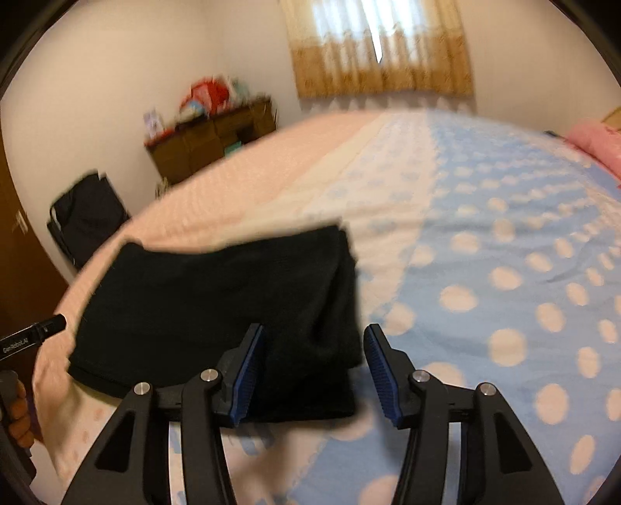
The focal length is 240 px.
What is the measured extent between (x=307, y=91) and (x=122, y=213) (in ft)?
5.893

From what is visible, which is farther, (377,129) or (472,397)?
(377,129)

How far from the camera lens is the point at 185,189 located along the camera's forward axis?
46.1 centimetres

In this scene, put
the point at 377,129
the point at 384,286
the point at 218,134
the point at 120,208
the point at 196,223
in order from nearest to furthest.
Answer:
the point at 384,286, the point at 196,223, the point at 377,129, the point at 120,208, the point at 218,134

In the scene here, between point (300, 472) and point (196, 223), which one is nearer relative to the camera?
point (300, 472)

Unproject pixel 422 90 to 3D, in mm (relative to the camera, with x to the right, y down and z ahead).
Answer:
(883, -1419, 1370)

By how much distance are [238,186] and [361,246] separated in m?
0.276

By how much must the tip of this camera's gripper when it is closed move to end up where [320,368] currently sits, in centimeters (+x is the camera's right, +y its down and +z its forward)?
(0.3, 1.0, -2.6)

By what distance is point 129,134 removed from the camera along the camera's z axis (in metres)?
1.259

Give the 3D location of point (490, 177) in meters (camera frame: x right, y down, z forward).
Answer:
(0.280, -0.142, 0.278)

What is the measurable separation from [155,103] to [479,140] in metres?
2.270

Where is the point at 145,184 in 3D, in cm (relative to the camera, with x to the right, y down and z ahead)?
(-136.9, -68.7, 153.1)

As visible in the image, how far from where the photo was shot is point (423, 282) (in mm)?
166

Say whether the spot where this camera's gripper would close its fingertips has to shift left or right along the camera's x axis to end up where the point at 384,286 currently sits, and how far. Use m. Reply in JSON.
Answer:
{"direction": "right", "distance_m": 0.053}

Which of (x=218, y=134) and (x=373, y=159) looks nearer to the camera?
(x=373, y=159)

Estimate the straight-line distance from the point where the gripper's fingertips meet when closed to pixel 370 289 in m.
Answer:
0.064

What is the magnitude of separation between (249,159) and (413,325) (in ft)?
1.787

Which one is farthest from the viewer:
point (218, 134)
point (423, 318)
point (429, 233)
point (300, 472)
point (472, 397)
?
point (218, 134)

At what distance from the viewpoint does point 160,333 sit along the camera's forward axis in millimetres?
142

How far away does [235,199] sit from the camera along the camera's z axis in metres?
0.346

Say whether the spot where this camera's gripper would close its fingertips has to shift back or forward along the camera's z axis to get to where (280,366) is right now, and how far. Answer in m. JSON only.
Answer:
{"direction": "back", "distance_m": 0.023}

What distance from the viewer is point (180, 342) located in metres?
0.139

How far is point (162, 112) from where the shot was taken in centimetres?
143.9

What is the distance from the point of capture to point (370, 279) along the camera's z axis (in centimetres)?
18.0

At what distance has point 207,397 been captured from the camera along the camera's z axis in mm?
62

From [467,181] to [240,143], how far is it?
2.062 m

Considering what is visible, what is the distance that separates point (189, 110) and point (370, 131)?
1747 millimetres
